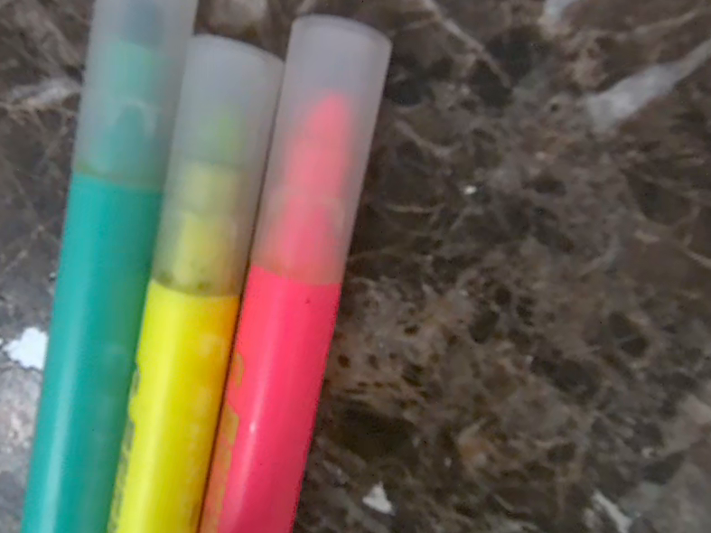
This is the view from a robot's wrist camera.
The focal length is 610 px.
In camera coordinates, point [529, 229] has a depth of 10.3 centimetres.
In this image, the depth of point [57, 453] is roughly 9.5 centimetres.
The distance from the camera to point [191, 491] is 9.7 centimetres.
Point [265, 354] lies at roughly 9.3 centimetres from the camera.
Point [431, 67] has a depth from the camera of 10.0 centimetres.
Point [191, 491] and point [265, 354] are 2.6 centimetres apart.
From where the picture was taken, point [66, 365] is about 9.3 centimetres away.
The distance between the camera and point [538, 107] comes out to 10.1 centimetres.
